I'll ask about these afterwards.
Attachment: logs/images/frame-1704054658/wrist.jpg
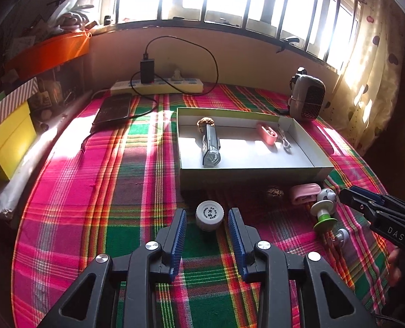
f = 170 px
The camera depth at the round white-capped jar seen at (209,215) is 15.5 cm.
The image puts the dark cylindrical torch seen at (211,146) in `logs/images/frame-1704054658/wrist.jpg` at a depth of 21.7 cm.
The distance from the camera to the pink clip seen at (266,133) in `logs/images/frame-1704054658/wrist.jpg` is 28.6 cm.
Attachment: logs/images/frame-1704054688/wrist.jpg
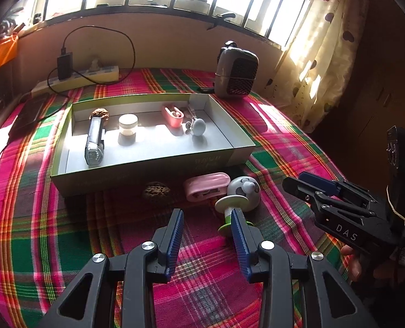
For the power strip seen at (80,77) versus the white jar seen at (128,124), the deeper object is the power strip.
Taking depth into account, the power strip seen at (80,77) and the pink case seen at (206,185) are 40.5 cm apart.
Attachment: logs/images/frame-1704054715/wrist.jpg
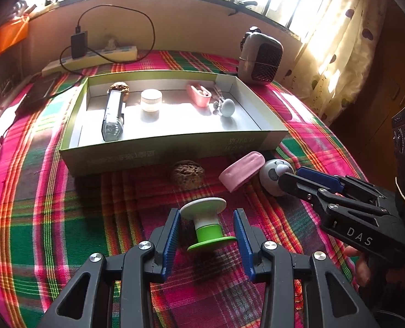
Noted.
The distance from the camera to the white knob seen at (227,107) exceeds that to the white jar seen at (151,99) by 3.0 cm.
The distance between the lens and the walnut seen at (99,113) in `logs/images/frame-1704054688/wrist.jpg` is 20.0 cm.
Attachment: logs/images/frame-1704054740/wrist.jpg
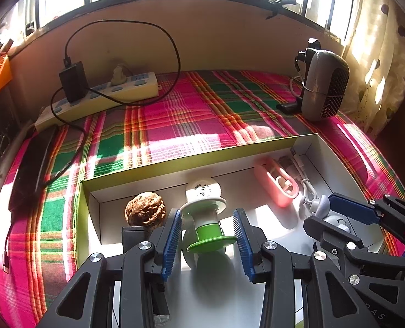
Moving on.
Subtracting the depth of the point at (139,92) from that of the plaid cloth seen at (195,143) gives -5.8 cm.
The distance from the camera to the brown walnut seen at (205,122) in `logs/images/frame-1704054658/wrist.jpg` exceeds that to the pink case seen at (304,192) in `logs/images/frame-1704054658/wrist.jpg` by 7.7 cm.
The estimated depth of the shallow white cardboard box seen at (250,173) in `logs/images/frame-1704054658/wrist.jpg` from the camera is 18.7 cm.
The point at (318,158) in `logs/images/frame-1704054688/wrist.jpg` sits 32.8 cm from the camera.
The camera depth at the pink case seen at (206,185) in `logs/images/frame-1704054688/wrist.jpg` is 16.6 cm.
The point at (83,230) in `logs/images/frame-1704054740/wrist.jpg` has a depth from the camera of 9.0 cm.
